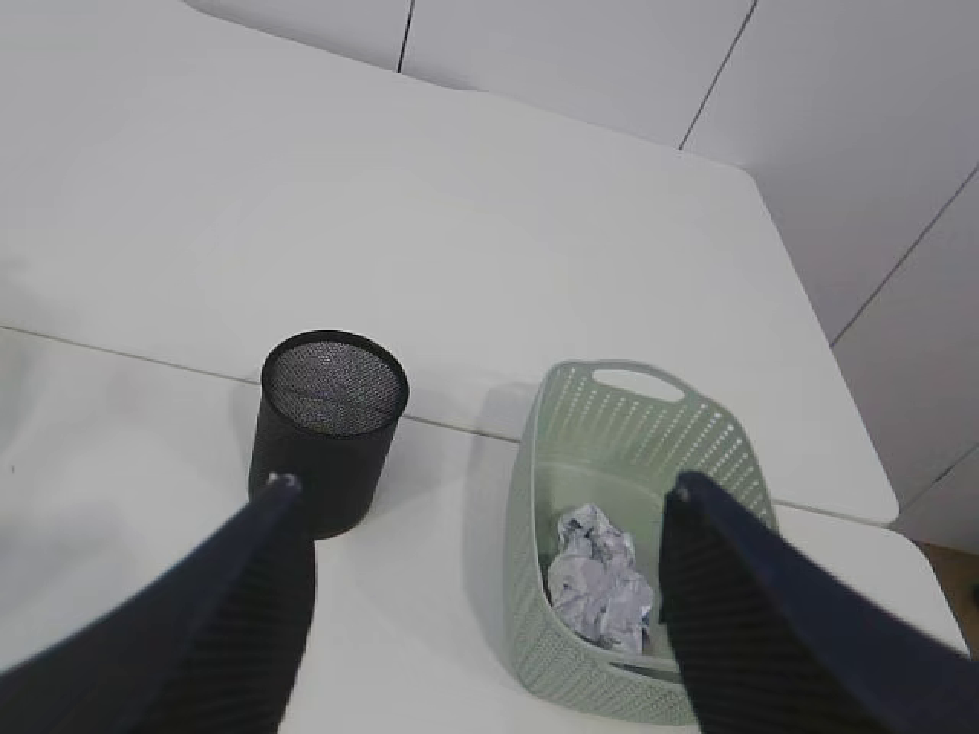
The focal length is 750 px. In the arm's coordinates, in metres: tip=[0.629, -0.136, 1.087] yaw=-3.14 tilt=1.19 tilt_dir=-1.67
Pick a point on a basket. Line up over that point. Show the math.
Basket: pixel (530, 612)
Where the gripper would land: below the picture
Gap right in the picture: about 0.091 m
Gap up in the picture: about 0.097 m
Picture right, in the arm's axes = (cos(yaw), sin(yaw)) = (cos(-3.14), sin(-3.14)) = (-1.000, -0.002)
Picture up, in the arm's axes = (-sin(yaw), cos(yaw)) = (0.002, -1.000)
Move = gap right * picture right + gap up * picture up = 0.091 * (-1.000, -0.002) + 0.097 * (0.002, -1.000) = (-0.091, -0.097) m
Goal = tip + move = (0.629, -0.136) + (-0.091, -0.097) = (0.538, -0.233) m
Length of the move = sqrt((-0.091)^2 + (-0.097)^2) = 0.133 m
Lined up to begin with (within 0.02 m)? 0.133 >= 0.02, so no
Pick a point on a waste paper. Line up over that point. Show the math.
Waste paper: pixel (601, 577)
Where the gripper would land: below the picture
Gap right in the picture: about 0.149 m
Gap up in the picture: about 0.137 m
Picture right, in the arm's axes = (cos(yaw), sin(yaw)) = (cos(-3.14), sin(-3.14)) = (-1.000, -0.002)
Picture up, in the arm's axes = (-sin(yaw), cos(yaw)) = (0.002, -1.000)
Move = gap right * picture right + gap up * picture up = 0.149 * (-1.000, -0.002) + 0.137 * (0.002, -1.000) = (-0.149, -0.137) m
Goal = tip + move = (0.629, -0.136) + (-0.149, -0.137) = (0.480, -0.273) m
Length of the move = sqrt((-0.149)^2 + (-0.137)^2) = 0.202 m
Lined up to begin with (within 0.02 m)? 0.202 >= 0.02, so no
